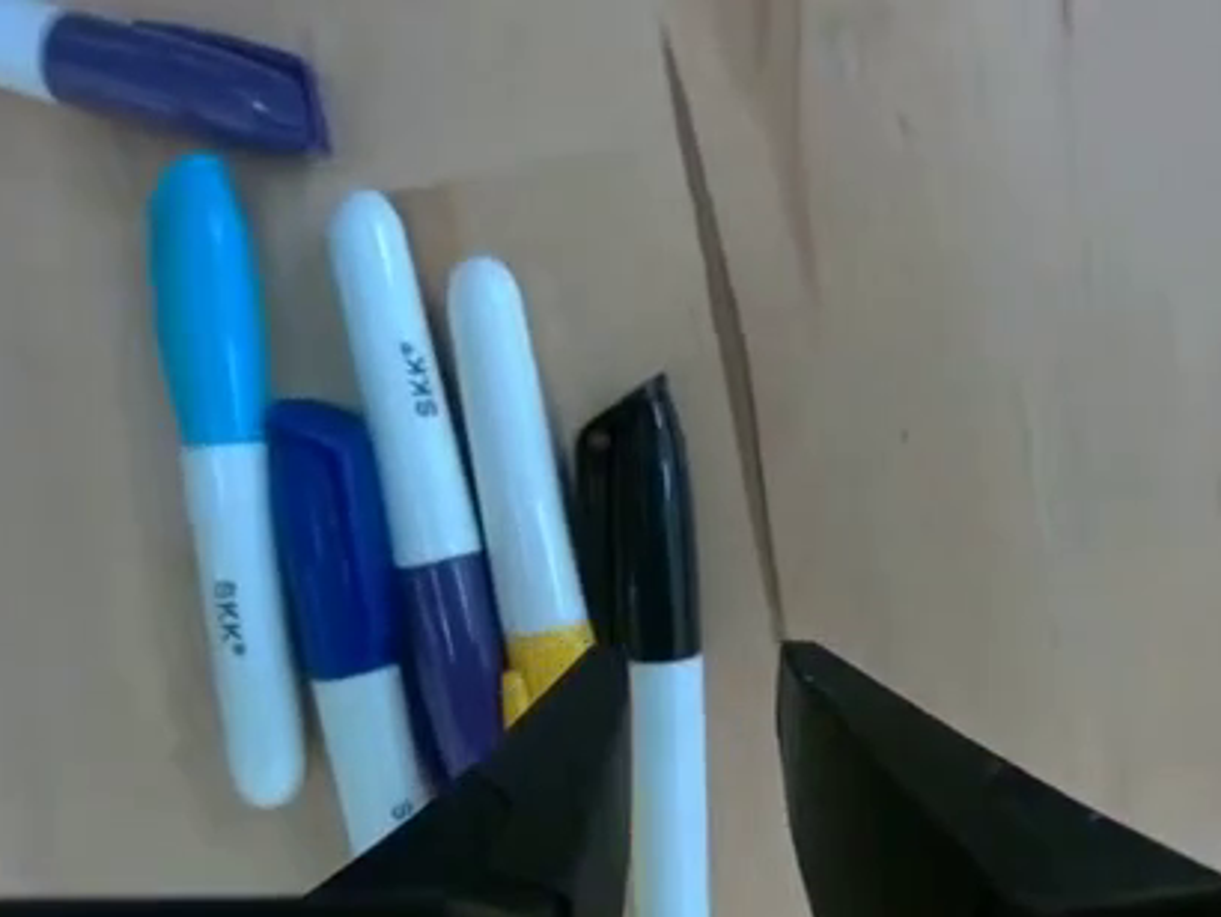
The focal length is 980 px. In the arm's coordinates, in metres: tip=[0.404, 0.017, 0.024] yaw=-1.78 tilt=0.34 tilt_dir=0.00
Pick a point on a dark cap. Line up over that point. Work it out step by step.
Dark cap: pixel (629, 448)
Where the gripper would land: (717, 667)
Offset right in the image: about -0.012 m
Offset up in the image: about 0.029 m
Image right, in the arm's axes = (cos(yaw), sin(yaw)) = (cos(-1.78), sin(-1.78)) = (-0.208, -0.978)
Image up, in the arm's axes = (-sin(yaw), cos(yaw)) = (0.978, -0.208)
Move = offset right * image right + offset up * image up = -0.012 * (-0.208, -0.978) + 0.029 * (0.978, -0.208) = (0.031, 0.006) m
Goal = tip + move = (0.404, 0.017) + (0.031, 0.006) = (0.435, 0.023) m
Length of the move = sqrt(0.031^2 + 0.006^2) = 0.032 m
Lined up before moving (within 0.02 m)? 0.032 >= 0.02, so no
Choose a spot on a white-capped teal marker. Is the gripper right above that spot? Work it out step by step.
White-capped teal marker: pixel (201, 242)
Where the gripper would land: (717, 667)
Offset right in the image: about -0.068 m
Offset up in the image: about 0.055 m
Image right, in the arm's axes = (cos(yaw), sin(yaw)) = (cos(-1.78), sin(-1.78)) = (-0.208, -0.978)
Image up, in the arm's axes = (-sin(yaw), cos(yaw)) = (0.978, -0.208)
Move = offset right * image right + offset up * image up = -0.068 * (-0.208, -0.978) + 0.055 * (0.978, -0.208) = (0.068, 0.055) m
Goal = tip + move = (0.404, 0.017) + (0.068, 0.055) = (0.472, 0.072) m
Length of the move = sqrt(0.068^2 + 0.055^2) = 0.087 m
Lined up (within 0.02 m)? 0.087 >= 0.02, so no
